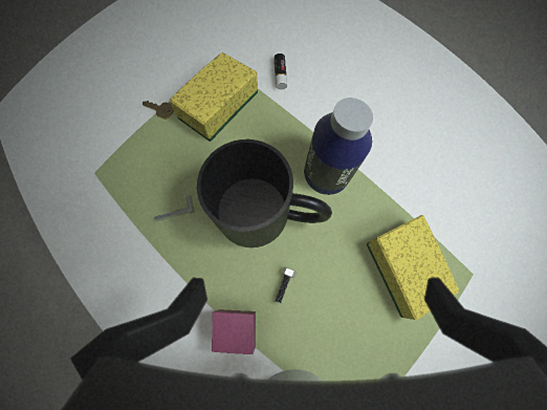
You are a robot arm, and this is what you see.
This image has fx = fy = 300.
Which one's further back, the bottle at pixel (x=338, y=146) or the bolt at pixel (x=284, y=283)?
the bolt
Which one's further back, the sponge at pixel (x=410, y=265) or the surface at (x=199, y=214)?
the surface at (x=199, y=214)
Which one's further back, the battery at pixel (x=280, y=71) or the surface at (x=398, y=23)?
the surface at (x=398, y=23)
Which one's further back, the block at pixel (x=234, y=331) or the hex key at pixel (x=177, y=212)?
the hex key
